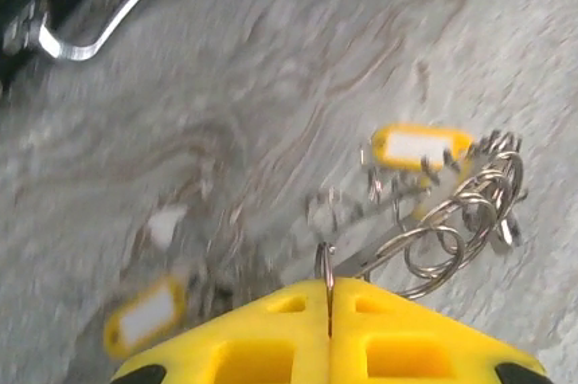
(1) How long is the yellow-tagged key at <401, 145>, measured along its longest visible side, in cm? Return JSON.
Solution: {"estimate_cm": 4.4}
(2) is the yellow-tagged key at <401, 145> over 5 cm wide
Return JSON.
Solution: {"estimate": false}
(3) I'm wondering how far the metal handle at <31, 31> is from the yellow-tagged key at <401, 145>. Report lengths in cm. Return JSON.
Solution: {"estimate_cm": 21.8}
